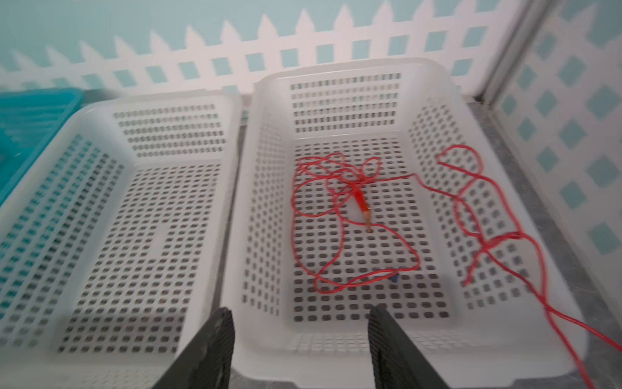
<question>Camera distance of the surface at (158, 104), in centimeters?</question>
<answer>35.9 cm</answer>
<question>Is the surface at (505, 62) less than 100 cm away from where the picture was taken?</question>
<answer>yes</answer>
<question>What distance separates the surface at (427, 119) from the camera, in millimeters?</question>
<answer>357 mm</answer>
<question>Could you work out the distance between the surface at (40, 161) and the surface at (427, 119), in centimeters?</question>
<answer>52.1 cm</answer>
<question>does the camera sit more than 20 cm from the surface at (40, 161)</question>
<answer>yes</answer>
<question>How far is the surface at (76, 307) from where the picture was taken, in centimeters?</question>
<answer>31.1 cm</answer>
